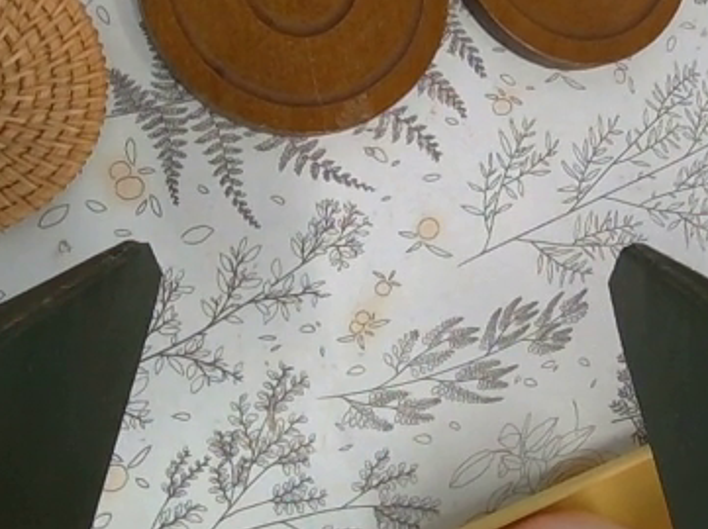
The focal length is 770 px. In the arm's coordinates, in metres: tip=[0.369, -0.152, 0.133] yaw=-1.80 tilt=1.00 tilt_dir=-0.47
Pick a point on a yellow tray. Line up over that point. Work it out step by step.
Yellow tray: pixel (620, 490)
Spot straight below the gripper: (265, 244)
Gap right in the image ≈ 0.142 m
Gap up in the image ≈ -0.097 m
Image right, in the arm's axes = (cos(yaw), sin(yaw)) = (cos(-1.80), sin(-1.80)) = (-0.227, -0.974)
Image up, in the arm's axes = (-sin(yaw), cos(yaw)) = (0.974, -0.227)
Move = gap right × image right + gap up × image up = 0.142 × (-0.227, -0.974) + (-0.097) × (0.974, -0.227) = (-0.127, -0.116) m
Goal = tip + move = (0.369, -0.152) + (-0.127, -0.116) = (0.242, -0.268) m
Distance to move = √((-0.127)² + (-0.116)²) = 0.172 m
Lined up before moving (within 0.02 m)? 0.172 ≥ 0.02, so no
